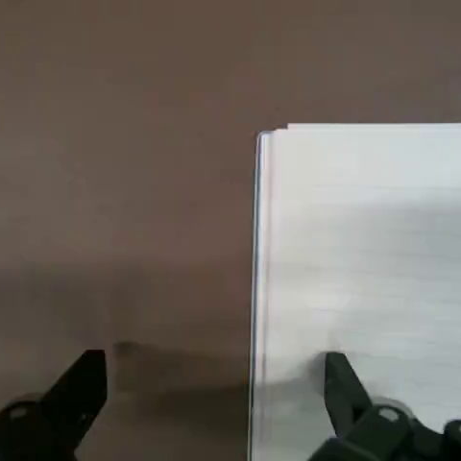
- How much space is there between your fingertips and the notebook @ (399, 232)? Reply in plain English.
- I'd put it at 8.8 cm.
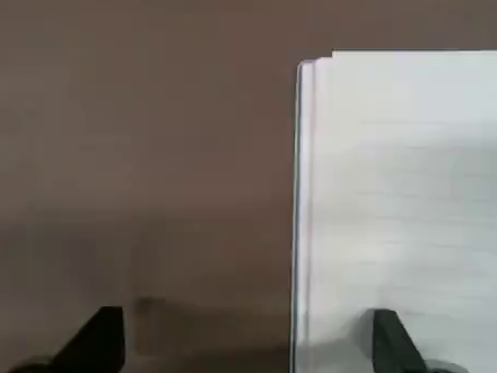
- How much space is there between your fingertips and the notebook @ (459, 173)? Reply in plain English.
- I'd put it at 8.8 cm.
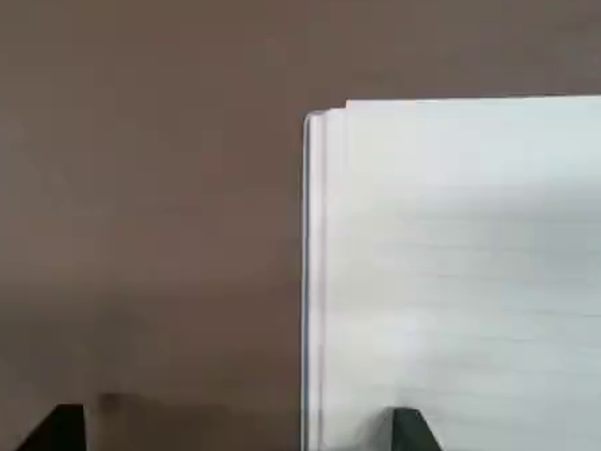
- How much space is there between your fingertips and the notebook? Reply in plain English.
- I'd put it at 8.8 cm.
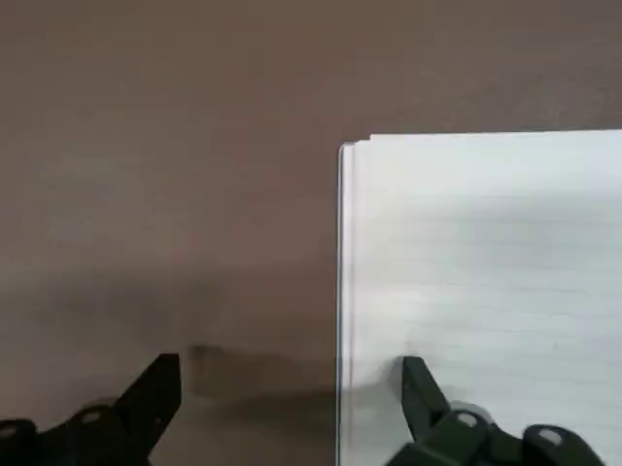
- How much space is there between your fingertips and the notebook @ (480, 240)? Reply in plain English.
- I'd put it at 8.8 cm.
